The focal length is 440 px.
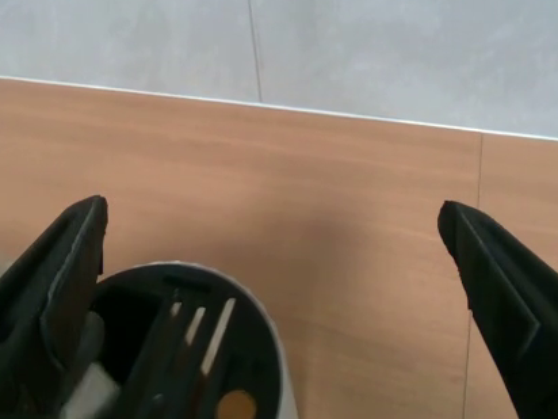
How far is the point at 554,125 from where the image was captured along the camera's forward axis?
0.598m

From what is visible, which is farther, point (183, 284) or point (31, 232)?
point (31, 232)

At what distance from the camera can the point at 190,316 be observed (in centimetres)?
24.1

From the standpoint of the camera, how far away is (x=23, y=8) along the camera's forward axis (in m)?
0.700

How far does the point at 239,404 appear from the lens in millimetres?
210

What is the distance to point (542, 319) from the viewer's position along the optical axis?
3.35 inches

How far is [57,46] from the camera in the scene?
0.739 m

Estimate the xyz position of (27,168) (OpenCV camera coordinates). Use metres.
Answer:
(-0.380, -0.062, 0.644)

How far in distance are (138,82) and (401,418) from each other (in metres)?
0.636

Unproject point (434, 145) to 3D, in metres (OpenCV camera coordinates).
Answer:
(0.203, -0.084, 0.610)

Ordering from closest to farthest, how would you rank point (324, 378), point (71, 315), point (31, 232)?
1. point (71, 315)
2. point (324, 378)
3. point (31, 232)

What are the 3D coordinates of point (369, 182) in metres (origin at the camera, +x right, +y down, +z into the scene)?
(0.111, -0.034, 0.573)

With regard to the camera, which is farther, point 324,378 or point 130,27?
point 130,27

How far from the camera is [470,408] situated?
390mm

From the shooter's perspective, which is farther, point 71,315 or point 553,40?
point 553,40

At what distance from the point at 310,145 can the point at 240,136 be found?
0.106 m

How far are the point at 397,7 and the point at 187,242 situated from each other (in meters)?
0.372

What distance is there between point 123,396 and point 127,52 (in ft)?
2.053

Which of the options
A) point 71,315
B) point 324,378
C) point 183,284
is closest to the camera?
point 71,315

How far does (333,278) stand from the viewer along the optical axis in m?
0.482

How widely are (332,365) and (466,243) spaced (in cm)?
33.7

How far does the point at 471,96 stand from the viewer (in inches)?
23.57

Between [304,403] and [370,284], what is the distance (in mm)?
143
